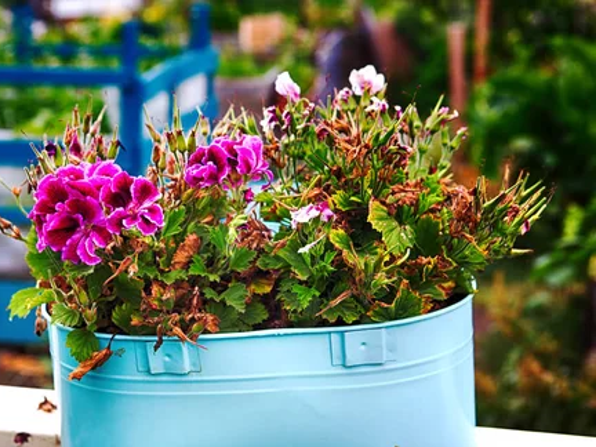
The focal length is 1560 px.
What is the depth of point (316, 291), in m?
1.443
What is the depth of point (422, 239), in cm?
146.5
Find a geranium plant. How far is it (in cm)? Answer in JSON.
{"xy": [260, 224], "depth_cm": 150.0}
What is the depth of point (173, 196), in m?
1.478
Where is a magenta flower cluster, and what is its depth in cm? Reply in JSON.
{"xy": [93, 209], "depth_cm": 139.0}
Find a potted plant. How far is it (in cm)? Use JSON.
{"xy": [266, 294], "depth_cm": 151.8}
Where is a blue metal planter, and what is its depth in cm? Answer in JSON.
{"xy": [275, 409], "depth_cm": 144.8}
